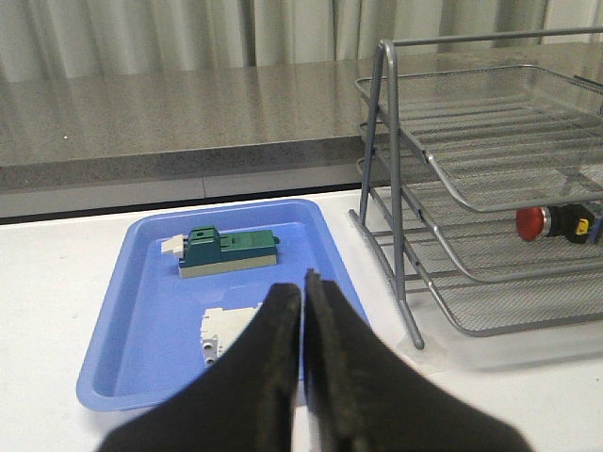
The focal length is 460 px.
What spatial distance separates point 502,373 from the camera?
42.4cm

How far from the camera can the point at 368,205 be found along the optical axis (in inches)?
27.05

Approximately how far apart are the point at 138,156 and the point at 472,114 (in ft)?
1.57

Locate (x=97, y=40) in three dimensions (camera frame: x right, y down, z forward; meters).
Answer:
(-0.510, -0.411, 1.162)

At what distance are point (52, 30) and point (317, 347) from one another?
1.29 meters

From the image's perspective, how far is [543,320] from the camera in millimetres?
414

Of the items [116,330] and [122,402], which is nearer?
[122,402]

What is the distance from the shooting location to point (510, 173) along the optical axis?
440 mm

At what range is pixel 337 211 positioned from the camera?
2.324 ft

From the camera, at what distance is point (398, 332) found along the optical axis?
1.556 ft

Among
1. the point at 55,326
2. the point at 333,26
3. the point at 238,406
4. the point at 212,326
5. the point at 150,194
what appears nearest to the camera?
the point at 238,406

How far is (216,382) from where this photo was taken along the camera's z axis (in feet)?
0.24

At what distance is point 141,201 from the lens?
74.1 centimetres

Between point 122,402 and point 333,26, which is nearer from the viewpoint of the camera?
point 122,402

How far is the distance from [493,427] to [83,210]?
2.530 feet

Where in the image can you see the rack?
(452, 202)

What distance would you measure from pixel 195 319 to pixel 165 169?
0.970 ft

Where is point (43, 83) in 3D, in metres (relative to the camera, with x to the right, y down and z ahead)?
(-0.644, -0.303, 1.161)
